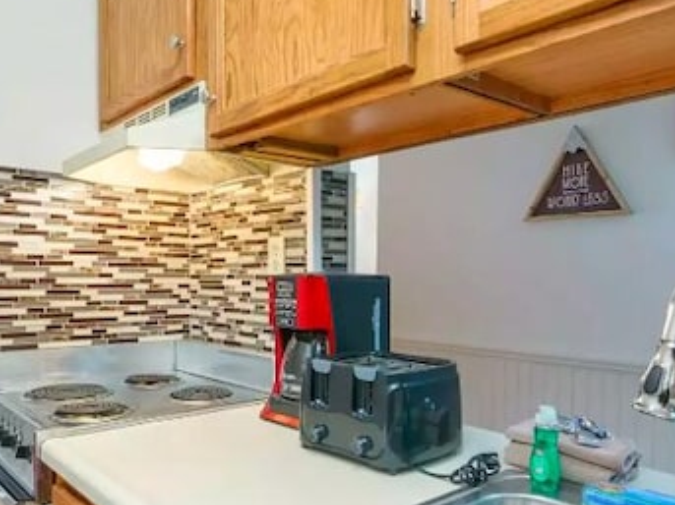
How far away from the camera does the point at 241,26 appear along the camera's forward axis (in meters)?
1.24

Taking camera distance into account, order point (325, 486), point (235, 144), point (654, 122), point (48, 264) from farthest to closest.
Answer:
1. point (654, 122)
2. point (48, 264)
3. point (235, 144)
4. point (325, 486)

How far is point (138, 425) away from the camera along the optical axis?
1.25 m

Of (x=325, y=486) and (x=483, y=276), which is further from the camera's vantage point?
(x=483, y=276)

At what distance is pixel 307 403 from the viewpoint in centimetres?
110

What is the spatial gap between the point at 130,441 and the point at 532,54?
0.96m

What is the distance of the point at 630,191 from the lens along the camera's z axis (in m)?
2.37

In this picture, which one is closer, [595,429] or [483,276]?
[595,429]

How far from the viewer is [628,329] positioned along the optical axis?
2.33 metres

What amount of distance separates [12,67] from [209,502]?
1.34 meters

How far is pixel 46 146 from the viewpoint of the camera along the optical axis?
1.69 metres

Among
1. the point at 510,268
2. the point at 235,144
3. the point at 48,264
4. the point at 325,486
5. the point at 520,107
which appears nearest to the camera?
the point at 325,486

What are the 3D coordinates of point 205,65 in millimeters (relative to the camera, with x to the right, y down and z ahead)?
(-289, -407, 1364)

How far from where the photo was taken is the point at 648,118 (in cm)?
234

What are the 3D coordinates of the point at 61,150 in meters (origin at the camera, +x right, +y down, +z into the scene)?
(-0.77, -0.28, 1.72)

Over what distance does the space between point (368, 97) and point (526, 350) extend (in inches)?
76.4

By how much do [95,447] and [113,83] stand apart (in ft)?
3.43

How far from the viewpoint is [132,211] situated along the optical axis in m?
1.85

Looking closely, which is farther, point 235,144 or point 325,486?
point 235,144

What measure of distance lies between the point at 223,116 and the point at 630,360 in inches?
72.7

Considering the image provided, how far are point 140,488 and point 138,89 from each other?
1.06 m

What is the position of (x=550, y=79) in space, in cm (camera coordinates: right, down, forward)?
(34, -28, 99)

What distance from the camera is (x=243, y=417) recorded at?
1.33 metres
